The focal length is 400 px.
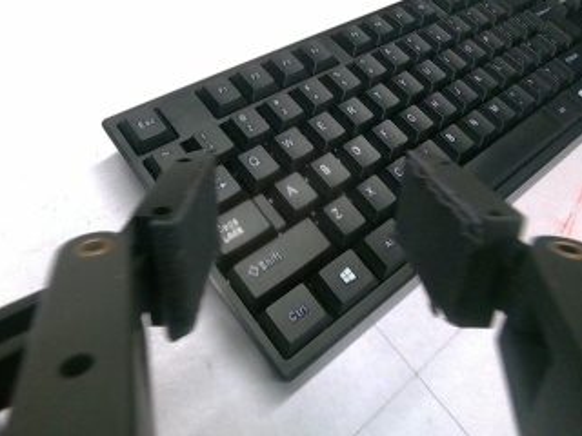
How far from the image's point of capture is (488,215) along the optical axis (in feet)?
0.264

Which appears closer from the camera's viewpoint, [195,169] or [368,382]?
[195,169]

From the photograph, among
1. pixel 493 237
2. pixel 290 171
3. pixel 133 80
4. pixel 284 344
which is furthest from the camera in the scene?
pixel 133 80

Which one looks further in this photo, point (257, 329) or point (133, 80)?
point (133, 80)

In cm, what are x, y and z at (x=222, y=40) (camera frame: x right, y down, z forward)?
(-3.9, -10.1, 22.4)

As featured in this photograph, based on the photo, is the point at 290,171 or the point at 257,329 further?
the point at 290,171

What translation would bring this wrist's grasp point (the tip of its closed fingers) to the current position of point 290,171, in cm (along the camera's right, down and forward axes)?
(-0.3, -1.5, 5.8)

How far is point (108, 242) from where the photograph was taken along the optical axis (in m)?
0.078

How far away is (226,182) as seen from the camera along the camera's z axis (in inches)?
6.05

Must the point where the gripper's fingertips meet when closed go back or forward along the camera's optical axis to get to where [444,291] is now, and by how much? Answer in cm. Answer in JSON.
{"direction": "back", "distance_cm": 1.9}

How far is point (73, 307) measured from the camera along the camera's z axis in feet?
0.204

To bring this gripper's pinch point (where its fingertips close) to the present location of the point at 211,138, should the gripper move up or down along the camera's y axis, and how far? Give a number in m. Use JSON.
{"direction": "up", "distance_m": 0.028}

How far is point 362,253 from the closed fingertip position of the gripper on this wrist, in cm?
5.6

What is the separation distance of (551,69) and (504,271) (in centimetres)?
20.6

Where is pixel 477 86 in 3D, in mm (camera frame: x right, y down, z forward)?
(99, -70, 211)

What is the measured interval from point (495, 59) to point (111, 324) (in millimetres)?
242

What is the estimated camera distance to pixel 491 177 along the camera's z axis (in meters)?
0.183

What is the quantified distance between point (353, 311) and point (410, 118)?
98mm

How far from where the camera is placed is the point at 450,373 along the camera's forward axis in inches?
5.98

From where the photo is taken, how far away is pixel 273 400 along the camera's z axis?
136 mm

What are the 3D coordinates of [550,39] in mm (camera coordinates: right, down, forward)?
(160, -111, 245)

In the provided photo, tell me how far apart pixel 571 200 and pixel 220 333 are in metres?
0.192

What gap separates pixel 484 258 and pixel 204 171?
0.217ft

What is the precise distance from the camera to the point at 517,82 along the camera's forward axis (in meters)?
0.219

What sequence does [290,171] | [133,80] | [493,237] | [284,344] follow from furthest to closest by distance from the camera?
[133,80] > [290,171] > [284,344] > [493,237]

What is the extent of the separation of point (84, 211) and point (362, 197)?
11.3 cm

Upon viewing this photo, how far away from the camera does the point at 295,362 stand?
5.14 inches
